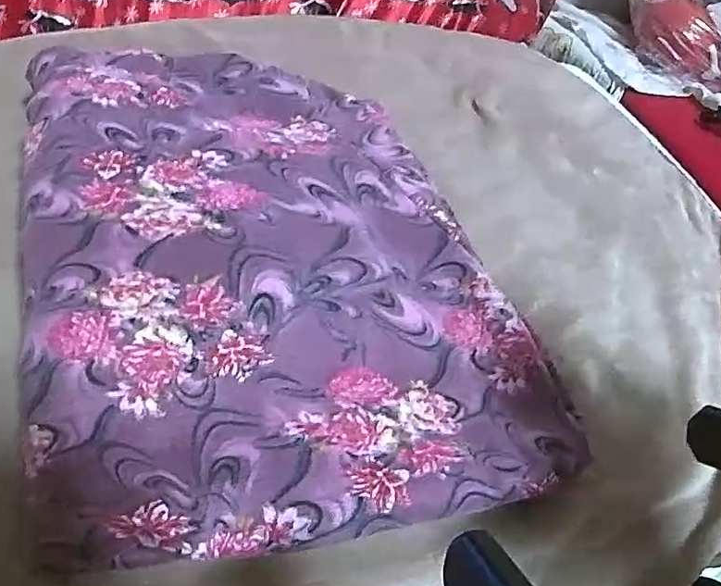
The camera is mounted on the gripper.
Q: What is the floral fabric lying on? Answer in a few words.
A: A smooth beige surface
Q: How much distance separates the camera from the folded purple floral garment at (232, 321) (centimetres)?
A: 22.6cm
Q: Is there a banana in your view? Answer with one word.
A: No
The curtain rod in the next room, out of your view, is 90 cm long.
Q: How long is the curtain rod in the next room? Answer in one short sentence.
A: The curtain rod is 90 cm long.
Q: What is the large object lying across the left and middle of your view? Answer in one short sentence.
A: It is a folded piece of purple fabric with a pink and white floral print.
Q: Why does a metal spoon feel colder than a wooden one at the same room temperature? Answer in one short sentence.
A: Metal conducts heat away from your skin faster than wood does.
